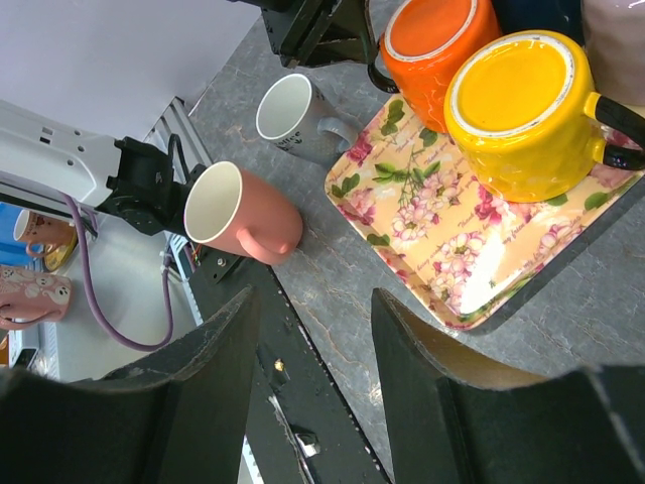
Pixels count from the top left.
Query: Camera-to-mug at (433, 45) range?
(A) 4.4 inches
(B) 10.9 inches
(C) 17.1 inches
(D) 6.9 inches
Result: B
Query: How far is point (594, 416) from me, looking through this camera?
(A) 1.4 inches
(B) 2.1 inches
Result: A
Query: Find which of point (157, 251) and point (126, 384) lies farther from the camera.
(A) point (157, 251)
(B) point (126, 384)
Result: A
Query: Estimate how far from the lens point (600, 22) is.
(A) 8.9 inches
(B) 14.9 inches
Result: A
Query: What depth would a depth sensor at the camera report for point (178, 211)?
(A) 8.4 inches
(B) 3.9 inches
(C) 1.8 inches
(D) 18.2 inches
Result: D
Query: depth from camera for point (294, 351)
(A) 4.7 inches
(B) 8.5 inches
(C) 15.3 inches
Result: C
